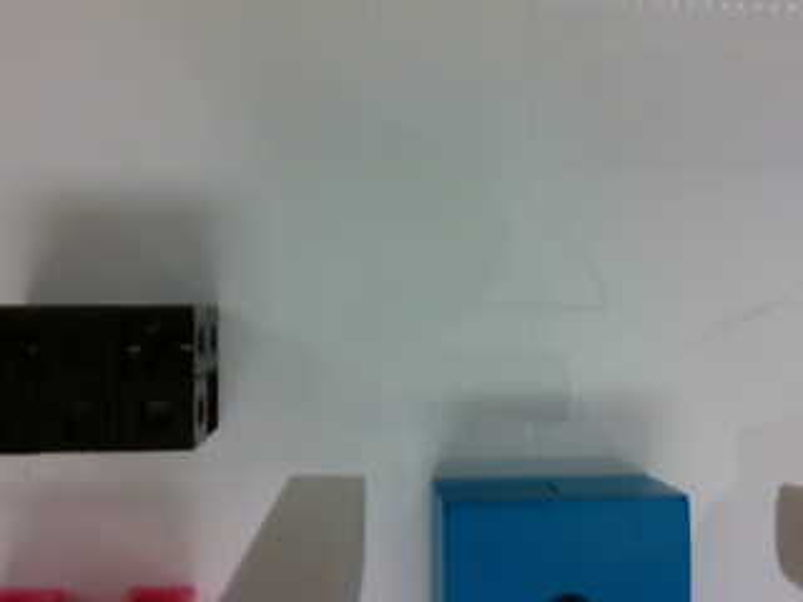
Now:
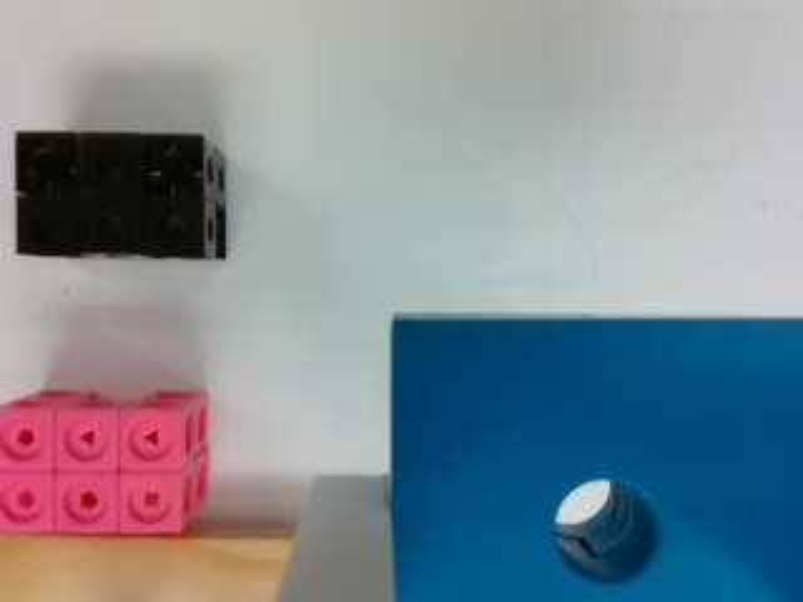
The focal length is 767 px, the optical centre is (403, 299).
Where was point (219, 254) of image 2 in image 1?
[210, 428]
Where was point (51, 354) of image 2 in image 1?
[9, 547]
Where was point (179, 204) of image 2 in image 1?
[163, 388]
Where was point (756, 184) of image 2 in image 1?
out of view
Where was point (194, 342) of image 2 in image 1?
[179, 527]
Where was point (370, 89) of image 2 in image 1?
[384, 227]
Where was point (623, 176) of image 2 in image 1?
[674, 322]
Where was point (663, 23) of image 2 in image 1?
[716, 149]
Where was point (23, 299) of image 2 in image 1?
out of view
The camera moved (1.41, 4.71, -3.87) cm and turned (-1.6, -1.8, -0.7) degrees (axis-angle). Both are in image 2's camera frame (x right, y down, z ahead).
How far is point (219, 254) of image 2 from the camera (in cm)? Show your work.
In image 1: (210, 428)
Lens distortion: small
With the camera's turn undone = (210, 428) rotated by (1.6, 1.8, 0.7) degrees = (235, 403)
Parallax in y = 403 - 254 = 149 px
Pixels from centre = 403 - 299 = 104 px
Depth = (focal length * move down - pixels from centre * move ahead) / parallax = (767 * 4.71 - 104 * (-3.87)) / 149 = (3612.57 - (-402.48)) / 149 = 4015.05 / 149 = 26.9 cm
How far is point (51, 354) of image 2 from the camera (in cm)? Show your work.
In image 1: (9, 547)
Lens distortion: small
With the camera's turn undone = (9, 547) rotated by (1.6, 1.8, 0.7) degrees = (39, 515)
Parallax in y = 515 - 354 = 161 px
Pixels from centre = 515 - 299 = 216 px
Depth = (focal length * move down - pixels from centre * move ahead) / parallax = (767 * 4.71 - 216 * (-3.87)) / 161 = (3612.57 - (-835.92)) / 161 = 4448.49 / 161 = 27.6 cm
